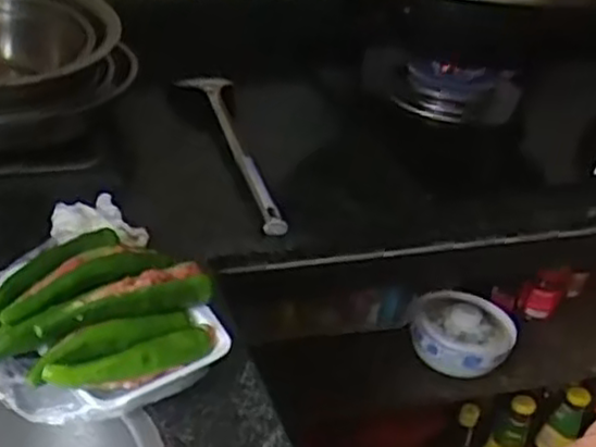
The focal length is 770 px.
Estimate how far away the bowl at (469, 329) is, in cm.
116.7
